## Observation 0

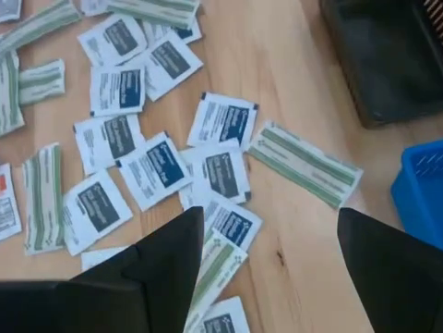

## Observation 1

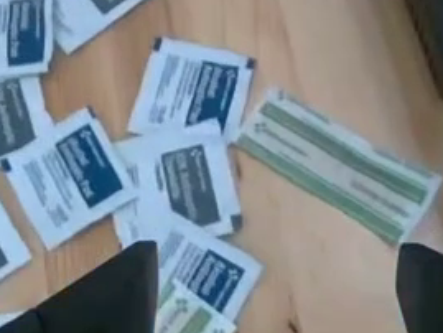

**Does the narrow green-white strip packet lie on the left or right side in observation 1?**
right

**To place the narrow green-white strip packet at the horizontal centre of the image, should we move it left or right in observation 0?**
left

